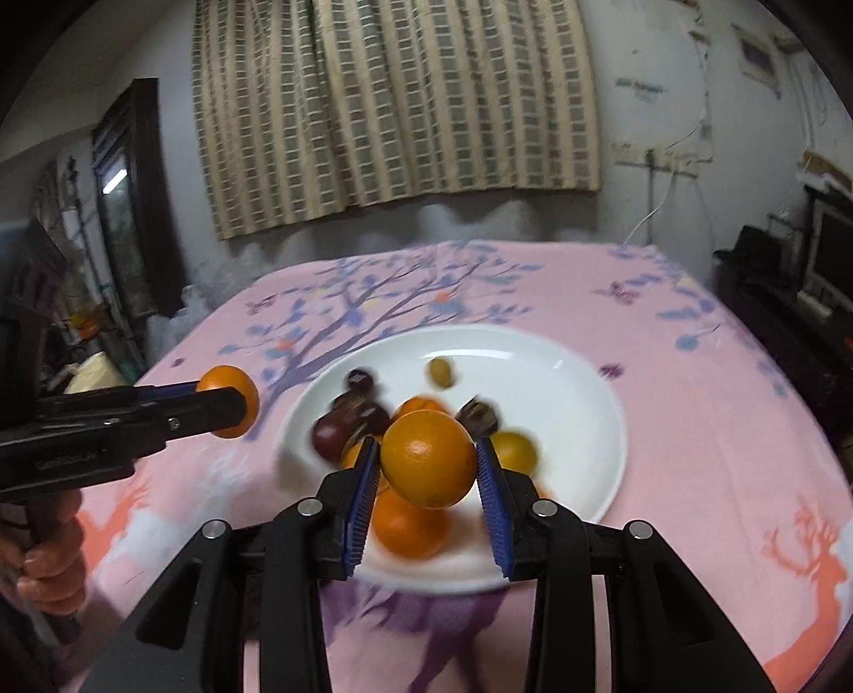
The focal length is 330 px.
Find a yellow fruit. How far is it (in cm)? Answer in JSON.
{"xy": [427, 456], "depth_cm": 10.6}
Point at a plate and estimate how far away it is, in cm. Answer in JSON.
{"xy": [546, 393], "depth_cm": 26.8}
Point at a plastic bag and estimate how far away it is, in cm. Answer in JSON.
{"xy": [164, 333], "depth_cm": 97.3}
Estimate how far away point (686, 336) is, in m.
0.29
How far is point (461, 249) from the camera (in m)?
0.60
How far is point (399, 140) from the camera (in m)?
0.80
